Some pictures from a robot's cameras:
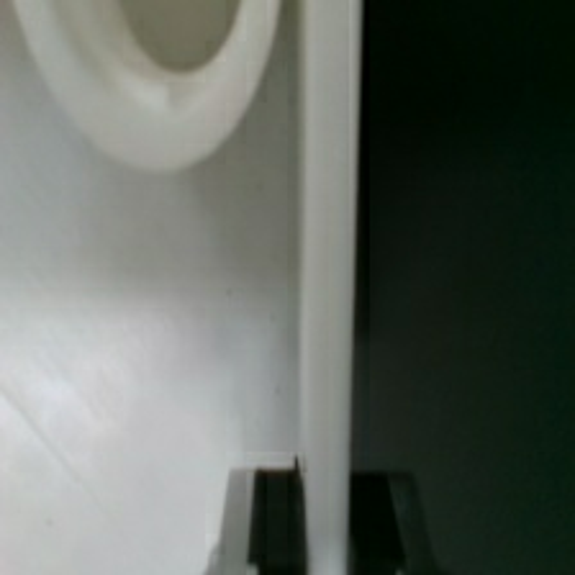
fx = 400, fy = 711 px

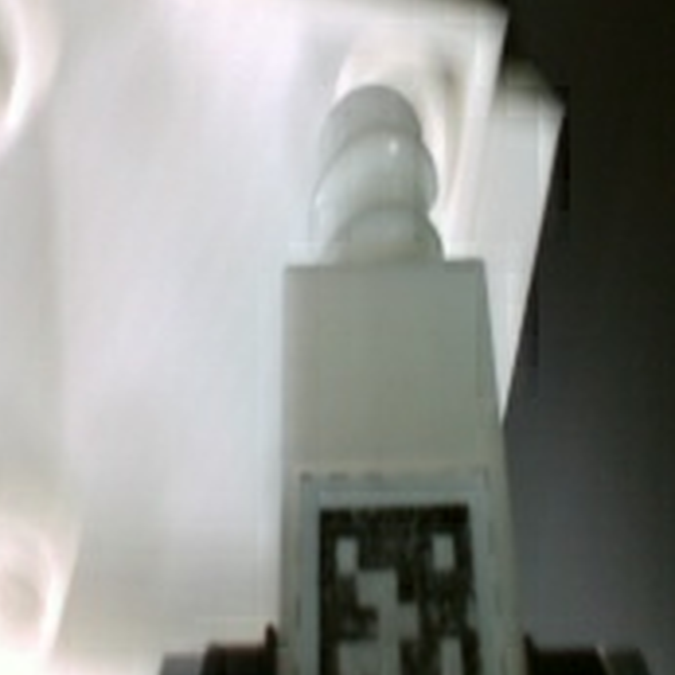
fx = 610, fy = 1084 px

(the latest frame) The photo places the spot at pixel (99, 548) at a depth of 247 mm.
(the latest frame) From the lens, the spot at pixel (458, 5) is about 195 mm away.
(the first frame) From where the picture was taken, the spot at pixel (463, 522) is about 131 mm away.
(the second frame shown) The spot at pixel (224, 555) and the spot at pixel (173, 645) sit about 32 mm from each other.
